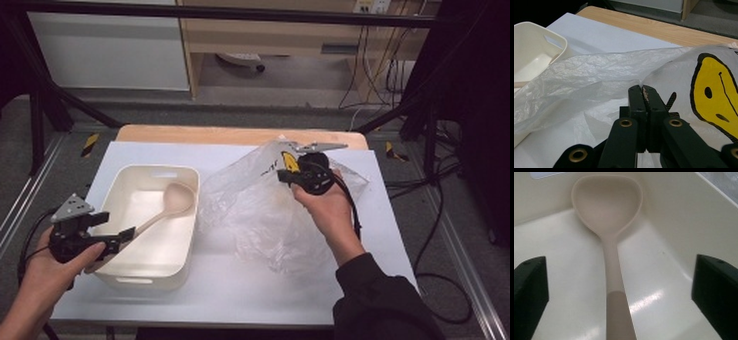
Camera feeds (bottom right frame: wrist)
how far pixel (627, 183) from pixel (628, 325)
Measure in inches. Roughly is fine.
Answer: That's roughly 7 in.
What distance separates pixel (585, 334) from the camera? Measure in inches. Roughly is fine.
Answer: 8 in or so.
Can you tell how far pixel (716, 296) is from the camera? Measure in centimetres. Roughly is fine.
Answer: Estimated at 9 cm.
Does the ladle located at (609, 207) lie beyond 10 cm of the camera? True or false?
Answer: True.
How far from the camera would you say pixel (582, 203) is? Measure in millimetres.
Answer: 258 mm, roughly.
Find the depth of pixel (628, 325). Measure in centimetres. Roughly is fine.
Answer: About 13 cm from the camera.
